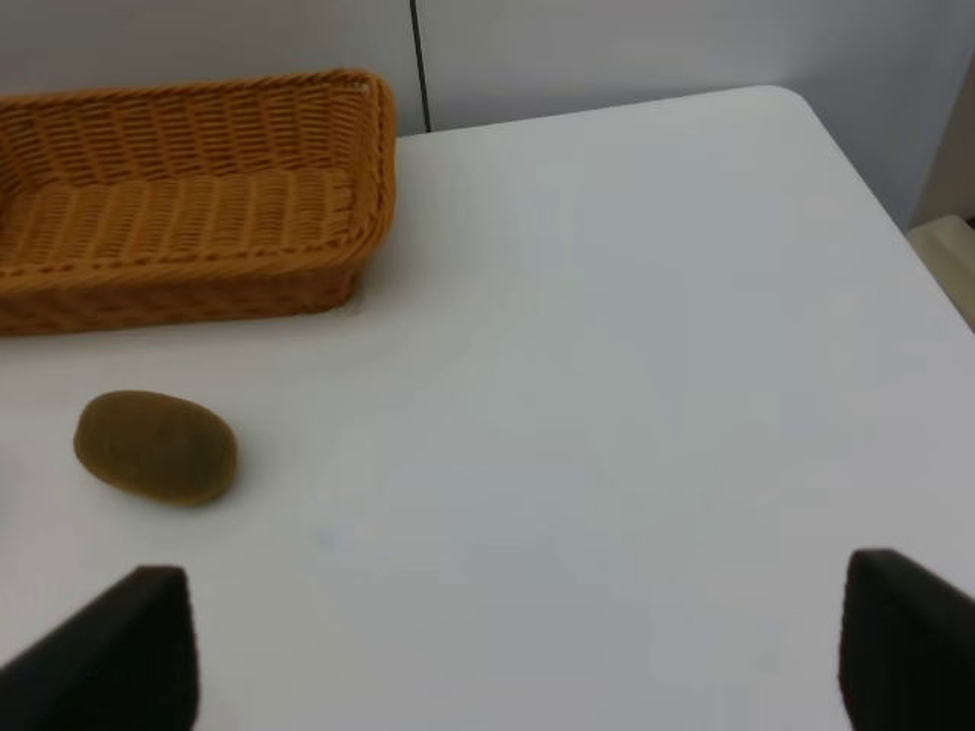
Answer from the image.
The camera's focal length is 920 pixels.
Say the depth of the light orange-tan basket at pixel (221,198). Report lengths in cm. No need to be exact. 63
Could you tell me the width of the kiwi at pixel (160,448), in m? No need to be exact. 0.05
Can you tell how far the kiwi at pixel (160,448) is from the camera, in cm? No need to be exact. 43
